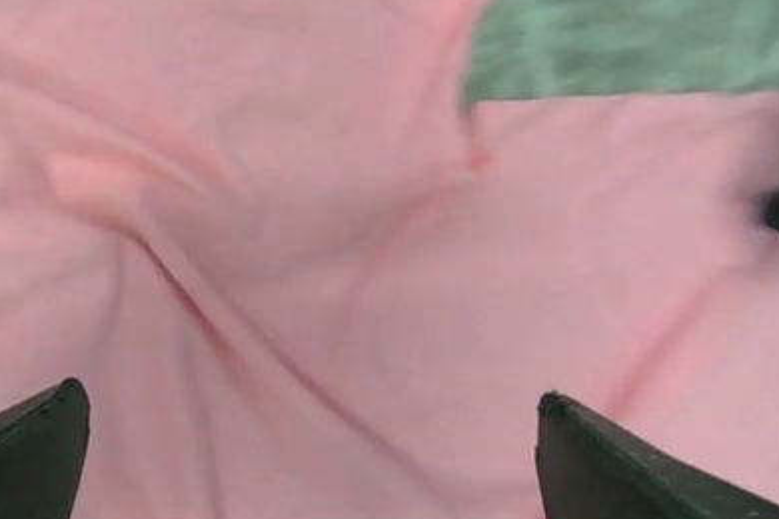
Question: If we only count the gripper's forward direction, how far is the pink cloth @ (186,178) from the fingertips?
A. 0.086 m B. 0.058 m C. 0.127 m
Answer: C

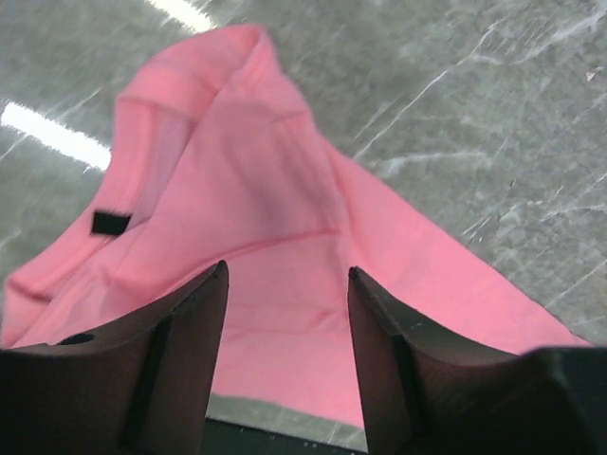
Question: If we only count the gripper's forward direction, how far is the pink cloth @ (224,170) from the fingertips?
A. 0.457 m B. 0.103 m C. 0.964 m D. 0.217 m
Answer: B

